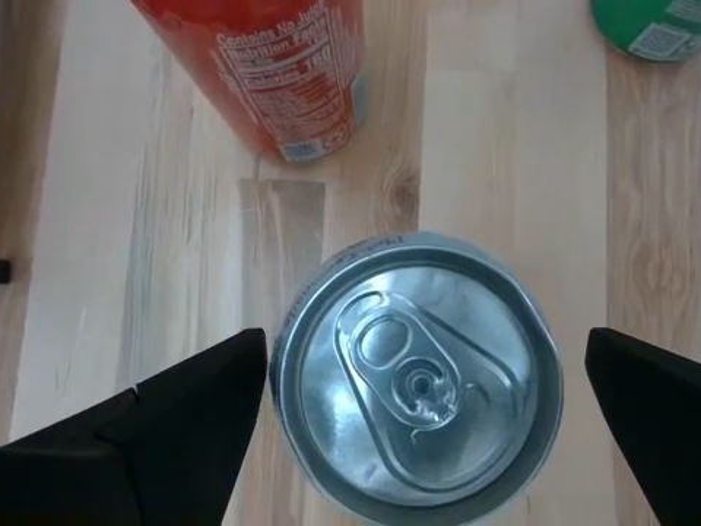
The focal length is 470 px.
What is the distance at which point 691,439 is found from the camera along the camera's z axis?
7.2 cm

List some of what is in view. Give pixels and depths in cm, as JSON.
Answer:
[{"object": "silver can", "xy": [415, 393], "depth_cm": 9.8}]

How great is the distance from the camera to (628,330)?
0.204m

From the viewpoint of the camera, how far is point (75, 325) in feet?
0.699

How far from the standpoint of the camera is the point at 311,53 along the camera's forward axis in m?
0.137

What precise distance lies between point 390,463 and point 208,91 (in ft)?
0.421

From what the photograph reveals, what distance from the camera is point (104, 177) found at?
0.725 feet

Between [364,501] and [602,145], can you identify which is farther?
[602,145]

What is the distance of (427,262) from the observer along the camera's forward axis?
102mm

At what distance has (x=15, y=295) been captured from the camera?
0.707 ft

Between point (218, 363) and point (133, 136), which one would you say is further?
point (133, 136)

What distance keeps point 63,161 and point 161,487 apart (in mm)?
201

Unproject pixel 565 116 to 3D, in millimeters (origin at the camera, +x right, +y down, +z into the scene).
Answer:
(102, -70, 217)

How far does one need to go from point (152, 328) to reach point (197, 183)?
6.7 cm

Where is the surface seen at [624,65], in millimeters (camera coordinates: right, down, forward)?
(132, -96, 219)

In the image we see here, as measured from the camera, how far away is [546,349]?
0.098 m

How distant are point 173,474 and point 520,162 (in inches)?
7.68
